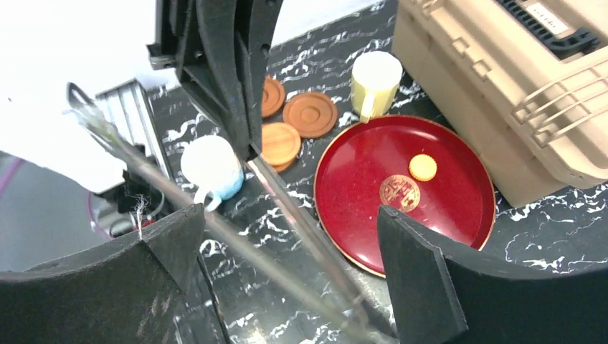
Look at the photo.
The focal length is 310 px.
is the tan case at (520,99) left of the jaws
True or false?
false

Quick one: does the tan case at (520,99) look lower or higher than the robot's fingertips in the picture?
higher

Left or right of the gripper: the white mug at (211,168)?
left

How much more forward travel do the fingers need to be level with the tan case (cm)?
24.4 centimeters

